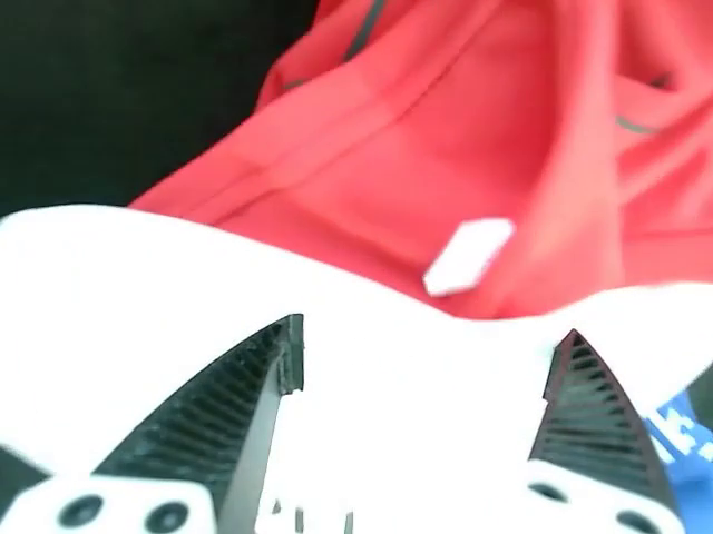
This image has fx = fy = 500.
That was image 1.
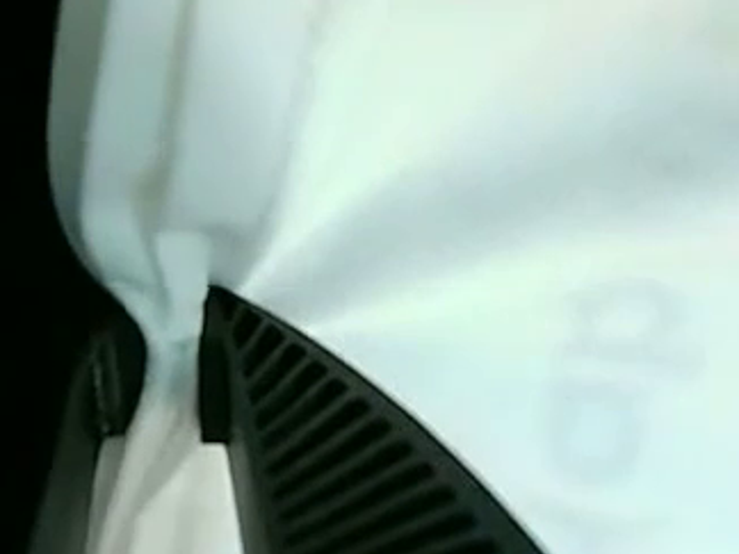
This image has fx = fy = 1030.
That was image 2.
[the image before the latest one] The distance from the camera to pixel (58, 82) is 20.1 centimeters.
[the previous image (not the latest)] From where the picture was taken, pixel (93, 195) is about 20.0 centimeters away.
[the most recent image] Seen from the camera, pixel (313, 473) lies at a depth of 10.7 centimeters.
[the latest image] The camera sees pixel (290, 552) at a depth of 9.8 centimeters.
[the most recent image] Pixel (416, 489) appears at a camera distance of 10.4 centimeters.
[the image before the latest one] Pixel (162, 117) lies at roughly 19.6 centimeters from the camera.
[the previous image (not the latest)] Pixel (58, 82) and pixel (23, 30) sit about 2.7 centimeters from each other.
